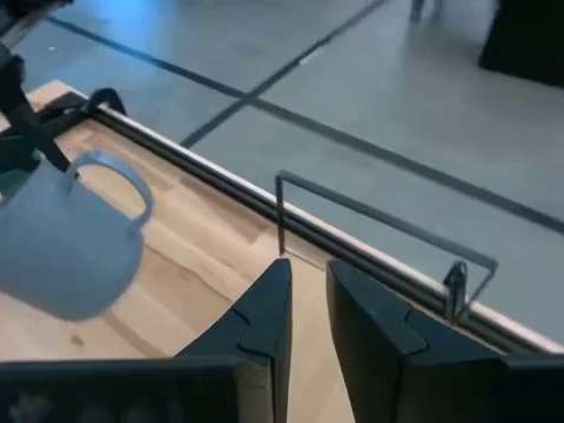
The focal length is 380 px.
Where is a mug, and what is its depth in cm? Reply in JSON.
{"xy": [52, 250], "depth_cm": 23.0}
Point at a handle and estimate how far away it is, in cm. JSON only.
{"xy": [93, 158], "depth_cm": 23.3}
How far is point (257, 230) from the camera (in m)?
0.55
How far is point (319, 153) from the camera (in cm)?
191.3
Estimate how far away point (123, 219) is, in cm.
26.7
